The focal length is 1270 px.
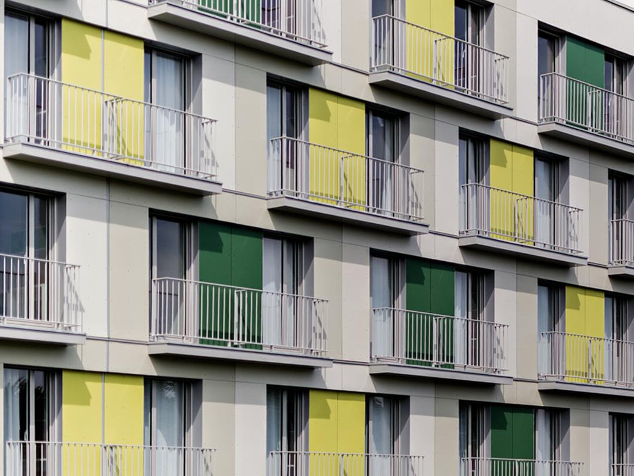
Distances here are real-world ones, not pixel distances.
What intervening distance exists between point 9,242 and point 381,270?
947cm

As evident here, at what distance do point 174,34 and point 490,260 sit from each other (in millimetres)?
10470

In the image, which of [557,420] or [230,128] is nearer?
[230,128]

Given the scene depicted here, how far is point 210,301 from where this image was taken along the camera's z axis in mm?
23459

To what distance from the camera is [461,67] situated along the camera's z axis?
29893 mm

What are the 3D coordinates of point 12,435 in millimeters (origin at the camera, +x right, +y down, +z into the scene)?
(-4920, 3189, 20412)

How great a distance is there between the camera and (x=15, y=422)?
2054 cm

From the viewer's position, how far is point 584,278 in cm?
3288

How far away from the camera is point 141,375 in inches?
876

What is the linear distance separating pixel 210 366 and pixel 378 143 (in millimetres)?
7322

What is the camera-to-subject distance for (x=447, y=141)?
29.3 m

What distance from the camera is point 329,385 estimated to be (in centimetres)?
2570

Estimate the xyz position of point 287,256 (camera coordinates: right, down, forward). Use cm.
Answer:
(-59, 38, 2586)

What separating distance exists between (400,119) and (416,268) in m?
3.37

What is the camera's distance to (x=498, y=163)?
3073 centimetres

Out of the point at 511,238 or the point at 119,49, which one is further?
the point at 511,238

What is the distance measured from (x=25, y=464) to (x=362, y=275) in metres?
9.06

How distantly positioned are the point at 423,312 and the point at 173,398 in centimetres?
696

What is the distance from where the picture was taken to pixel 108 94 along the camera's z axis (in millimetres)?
21872

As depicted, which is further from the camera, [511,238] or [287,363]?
[511,238]

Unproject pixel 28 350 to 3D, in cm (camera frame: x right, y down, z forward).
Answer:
(-467, 182, 2048)
